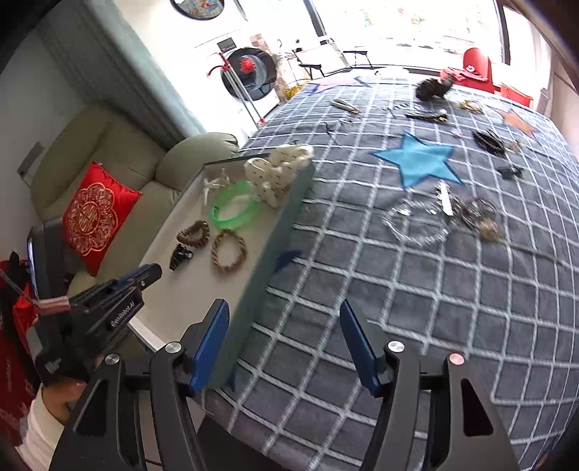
the point at (x=254, y=258) z distance from camera (cm) ... 24
the point at (x=266, y=306) z distance from camera (cm) ... 21
the point at (x=178, y=235) z distance from camera (cm) ... 29
the point at (x=199, y=135) z distance from camera (cm) ... 66
the point at (x=434, y=386) z distance from camera (cm) ... 6
